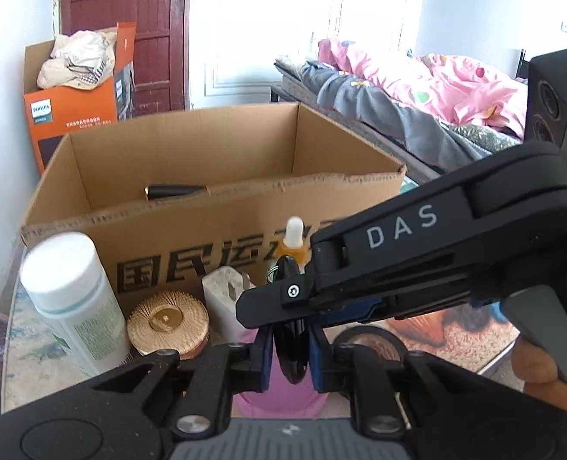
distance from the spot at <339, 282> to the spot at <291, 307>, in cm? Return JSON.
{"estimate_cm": 4.2}
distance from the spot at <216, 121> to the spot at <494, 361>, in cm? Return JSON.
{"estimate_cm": 42.0}
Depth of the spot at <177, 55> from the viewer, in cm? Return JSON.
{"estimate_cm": 177.0}
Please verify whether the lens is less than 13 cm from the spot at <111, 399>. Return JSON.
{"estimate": true}
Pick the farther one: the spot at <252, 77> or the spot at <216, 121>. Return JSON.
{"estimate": "spot at <252, 77>"}
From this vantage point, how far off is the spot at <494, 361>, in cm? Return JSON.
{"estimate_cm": 23.8}
